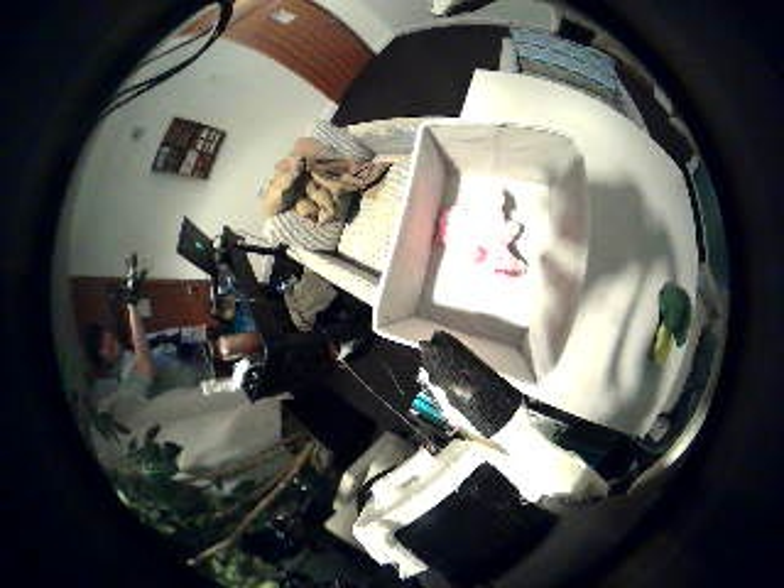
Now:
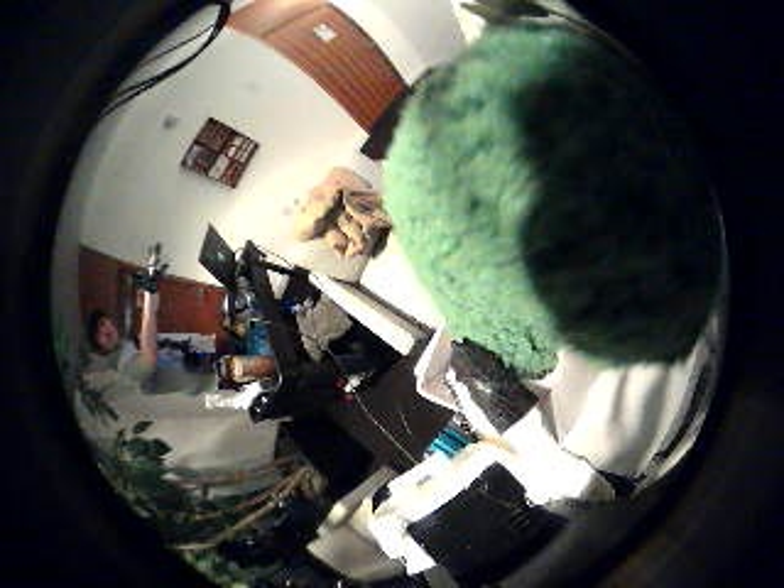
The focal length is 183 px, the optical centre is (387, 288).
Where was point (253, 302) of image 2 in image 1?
[234, 283]
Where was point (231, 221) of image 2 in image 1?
[205, 212]
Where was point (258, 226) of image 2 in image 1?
[232, 211]
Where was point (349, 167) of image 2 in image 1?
[313, 136]
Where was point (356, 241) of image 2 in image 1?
[327, 207]
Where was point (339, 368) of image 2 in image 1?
[328, 338]
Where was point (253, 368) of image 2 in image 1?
[239, 345]
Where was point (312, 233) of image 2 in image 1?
[281, 206]
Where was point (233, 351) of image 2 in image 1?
[221, 333]
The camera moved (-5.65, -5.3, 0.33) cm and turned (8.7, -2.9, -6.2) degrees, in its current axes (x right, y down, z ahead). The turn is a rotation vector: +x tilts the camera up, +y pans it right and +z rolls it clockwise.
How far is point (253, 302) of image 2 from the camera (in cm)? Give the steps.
In image 1: (234, 283)
Lens distortion: too large to triangulate
Estimated depth ~ 68.8 cm
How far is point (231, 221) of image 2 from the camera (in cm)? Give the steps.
In image 1: (205, 212)
Lens distortion: too large to triangulate
Estimated depth ~ 163.3 cm
